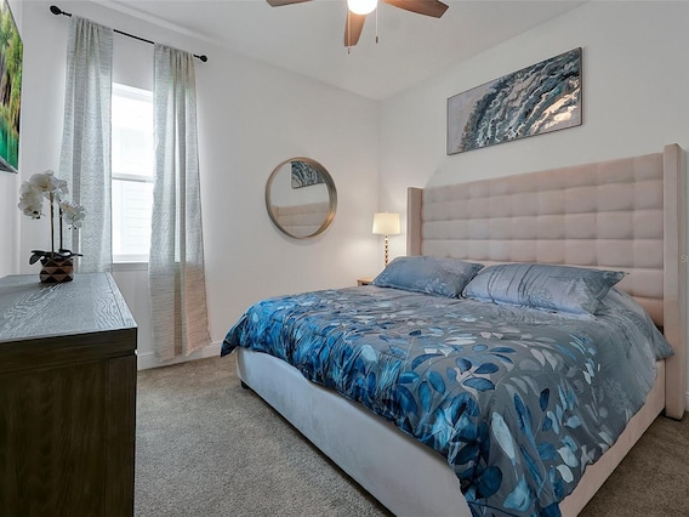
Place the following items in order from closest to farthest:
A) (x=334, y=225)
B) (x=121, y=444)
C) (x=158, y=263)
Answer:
1. (x=121, y=444)
2. (x=158, y=263)
3. (x=334, y=225)

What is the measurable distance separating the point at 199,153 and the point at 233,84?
774 mm

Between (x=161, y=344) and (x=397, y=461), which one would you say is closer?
(x=397, y=461)

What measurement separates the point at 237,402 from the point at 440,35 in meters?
3.28

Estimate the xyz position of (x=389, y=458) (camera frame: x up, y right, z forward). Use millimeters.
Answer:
(-757, 171, 1335)

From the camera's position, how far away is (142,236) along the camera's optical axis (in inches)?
115

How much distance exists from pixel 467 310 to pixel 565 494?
1130 millimetres

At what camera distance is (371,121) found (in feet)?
14.3

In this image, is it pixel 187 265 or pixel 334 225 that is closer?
pixel 187 265

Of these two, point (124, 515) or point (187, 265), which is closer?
point (124, 515)

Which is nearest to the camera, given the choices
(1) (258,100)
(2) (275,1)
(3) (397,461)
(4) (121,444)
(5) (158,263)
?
(4) (121,444)

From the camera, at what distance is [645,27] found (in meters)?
2.38

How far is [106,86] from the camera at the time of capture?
2.61 metres

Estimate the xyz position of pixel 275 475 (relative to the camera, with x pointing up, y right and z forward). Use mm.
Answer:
(-996, -317, 1604)

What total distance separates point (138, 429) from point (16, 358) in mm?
1608

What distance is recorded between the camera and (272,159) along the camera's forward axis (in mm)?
3565

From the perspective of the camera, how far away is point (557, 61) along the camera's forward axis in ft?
9.08

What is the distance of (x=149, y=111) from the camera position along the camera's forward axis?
2.96m

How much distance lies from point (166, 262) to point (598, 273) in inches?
122

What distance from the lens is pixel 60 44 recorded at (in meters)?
2.49

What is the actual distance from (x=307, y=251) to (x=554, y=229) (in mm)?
2327

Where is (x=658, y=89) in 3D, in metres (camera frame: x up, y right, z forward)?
(1.10, 2.04, 2.34)

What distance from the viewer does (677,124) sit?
2.27 meters
